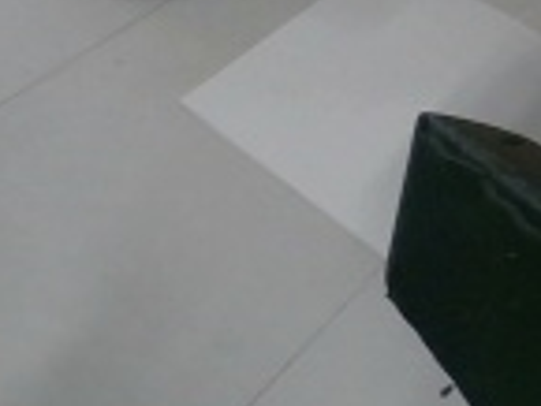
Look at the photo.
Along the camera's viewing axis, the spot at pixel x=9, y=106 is 0.193 m out.
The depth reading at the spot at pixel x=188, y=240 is 0.184 m.
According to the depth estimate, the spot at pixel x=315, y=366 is 0.174 m from the camera.
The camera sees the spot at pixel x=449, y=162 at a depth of 0.087 m.
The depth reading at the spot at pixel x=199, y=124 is 0.207 m.
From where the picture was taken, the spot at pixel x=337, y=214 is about 0.201 m away.
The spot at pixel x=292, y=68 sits 0.229 m from the camera.
